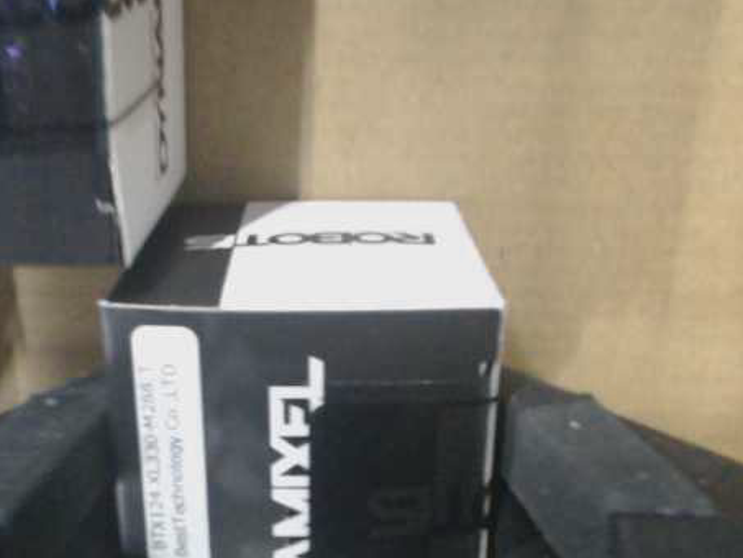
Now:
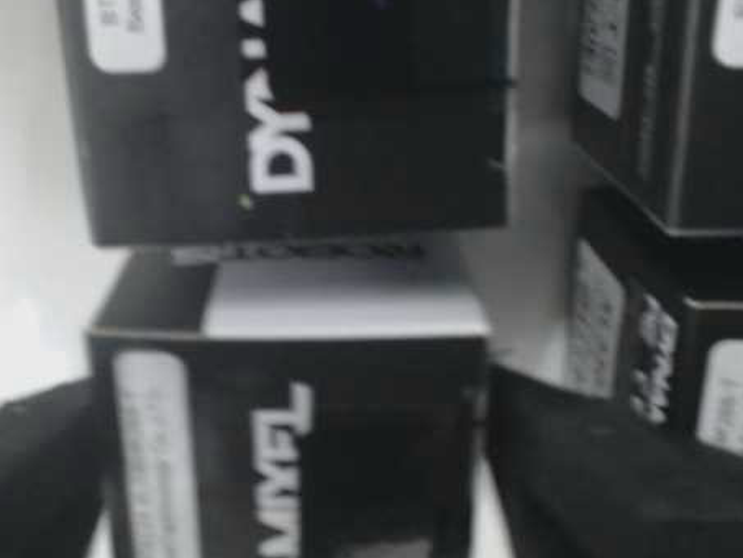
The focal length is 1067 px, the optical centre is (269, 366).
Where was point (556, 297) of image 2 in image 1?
out of view
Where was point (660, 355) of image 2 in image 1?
out of view
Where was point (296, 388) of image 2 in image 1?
moved
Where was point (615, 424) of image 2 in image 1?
on the gripper
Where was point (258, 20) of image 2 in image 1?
out of view
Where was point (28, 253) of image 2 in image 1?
out of view
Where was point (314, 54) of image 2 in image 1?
out of view
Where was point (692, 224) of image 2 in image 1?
out of view
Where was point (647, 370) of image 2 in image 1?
out of view
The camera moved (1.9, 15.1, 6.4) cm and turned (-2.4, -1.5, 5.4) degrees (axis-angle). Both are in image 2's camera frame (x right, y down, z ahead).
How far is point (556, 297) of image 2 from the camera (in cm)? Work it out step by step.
Match in image 1: out of view, so can't triangulate
Estimated depth ≈ 17.6 cm
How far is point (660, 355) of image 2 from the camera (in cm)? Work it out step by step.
Match in image 1: out of view, so can't triangulate
Estimated depth ≈ 13.1 cm
